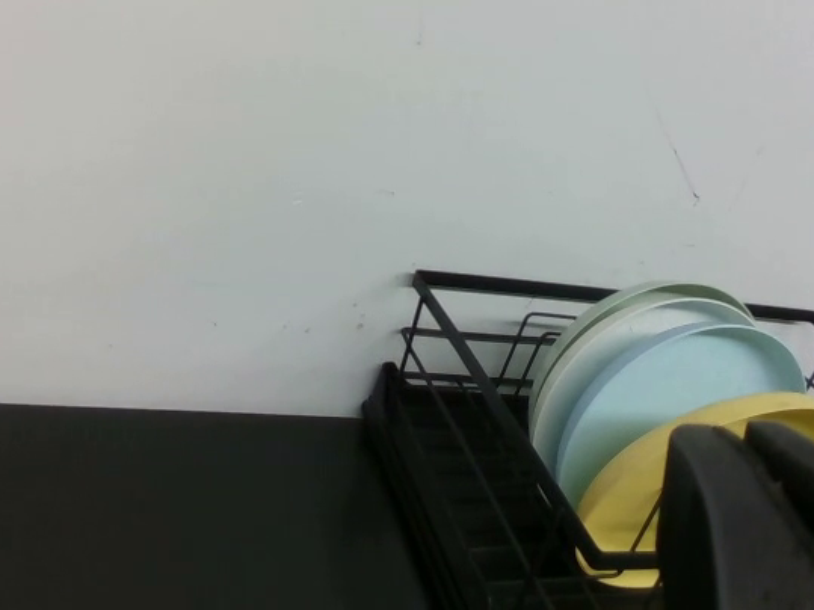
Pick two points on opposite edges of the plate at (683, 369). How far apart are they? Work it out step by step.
Physical span ≈ 17.4 cm
Opposite edges: (558, 448), (777, 339)
Span in pixels = √((777 − 558)² + (448 − 339)²) = 245 px
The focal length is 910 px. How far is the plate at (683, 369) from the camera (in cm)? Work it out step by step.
Depth = focal length × physical span / span in pixels = 910 × 17.4 / 245 = 64.6 cm
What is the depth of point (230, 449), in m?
0.664
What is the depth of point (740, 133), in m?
0.724
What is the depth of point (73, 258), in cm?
62.5
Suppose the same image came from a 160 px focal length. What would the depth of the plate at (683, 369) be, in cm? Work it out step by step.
Depth = focal length × physical span / span in pixels = 160 × 17.4 / 245 = 11.4 cm
